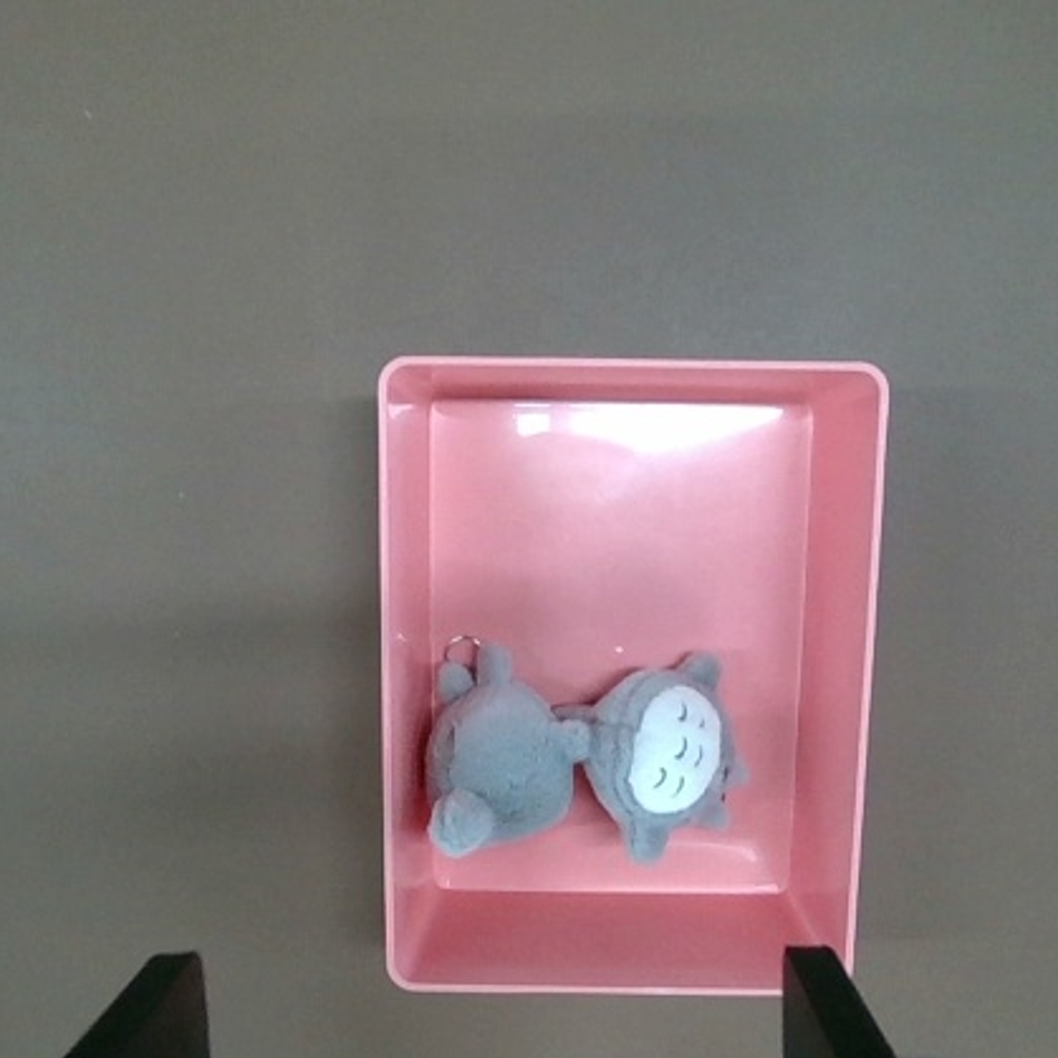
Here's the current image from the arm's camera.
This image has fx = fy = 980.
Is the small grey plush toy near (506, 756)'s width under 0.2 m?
Yes
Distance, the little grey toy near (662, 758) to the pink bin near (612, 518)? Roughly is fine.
0.14 m
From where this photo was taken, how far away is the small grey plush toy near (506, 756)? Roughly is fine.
0.52 m
